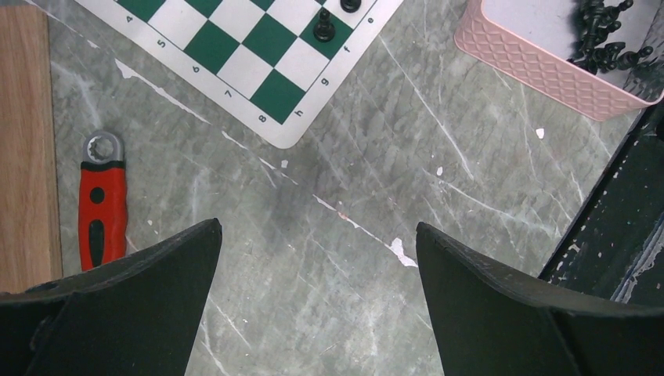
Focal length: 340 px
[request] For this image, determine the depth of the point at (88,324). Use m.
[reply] That's 0.069 m.
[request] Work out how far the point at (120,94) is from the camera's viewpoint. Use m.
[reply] Close to 0.297 m.
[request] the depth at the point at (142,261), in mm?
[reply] Somewhere near 95 mm.
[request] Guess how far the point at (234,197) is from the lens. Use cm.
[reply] 30.1 cm from the camera.
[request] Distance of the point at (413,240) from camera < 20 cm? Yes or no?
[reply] no
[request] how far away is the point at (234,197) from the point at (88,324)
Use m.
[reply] Just about 0.236 m.
